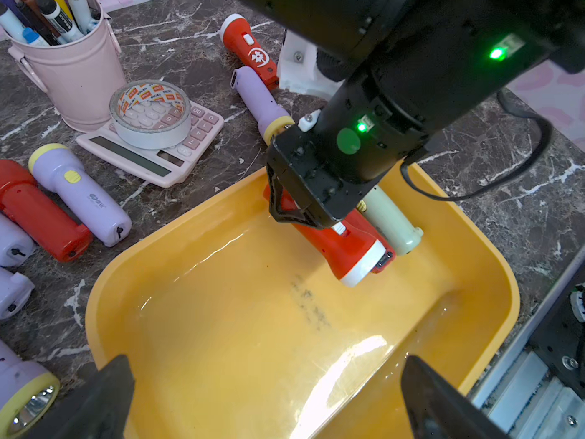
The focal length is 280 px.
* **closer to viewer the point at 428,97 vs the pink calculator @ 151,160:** the point at 428,97
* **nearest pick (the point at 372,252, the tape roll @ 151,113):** the point at 372,252
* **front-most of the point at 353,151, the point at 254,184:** the point at 353,151
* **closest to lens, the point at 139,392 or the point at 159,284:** the point at 139,392
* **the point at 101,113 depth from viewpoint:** 31.9 cm
